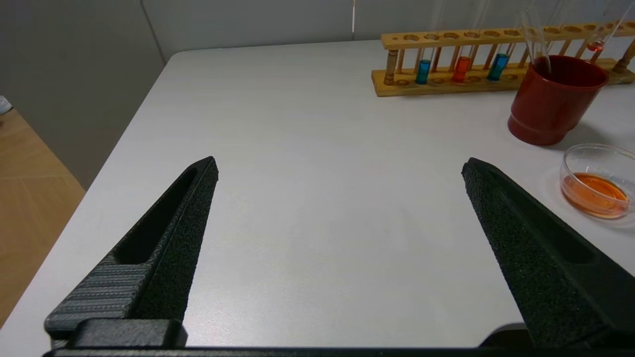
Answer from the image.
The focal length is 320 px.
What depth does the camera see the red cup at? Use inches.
About 12.4 inches.
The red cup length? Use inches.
My estimate is 3.8 inches.
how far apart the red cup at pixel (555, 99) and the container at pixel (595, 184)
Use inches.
3.5 inches or so.
